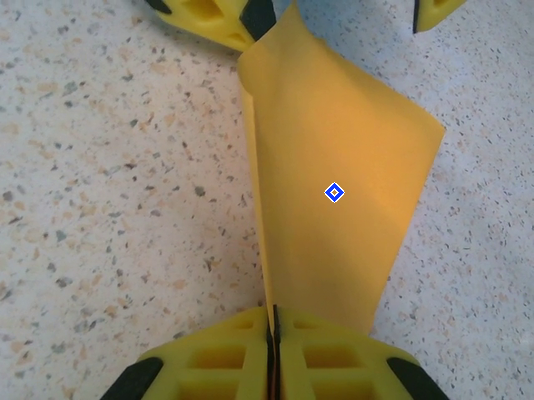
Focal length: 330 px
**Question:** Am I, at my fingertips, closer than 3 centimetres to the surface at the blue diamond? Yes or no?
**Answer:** no

